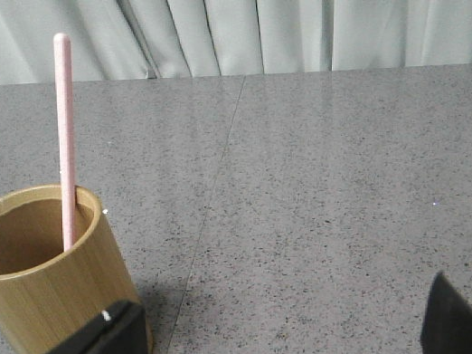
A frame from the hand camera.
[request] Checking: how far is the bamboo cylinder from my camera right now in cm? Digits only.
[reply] 23.3
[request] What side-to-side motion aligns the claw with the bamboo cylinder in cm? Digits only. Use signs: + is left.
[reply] +12.2
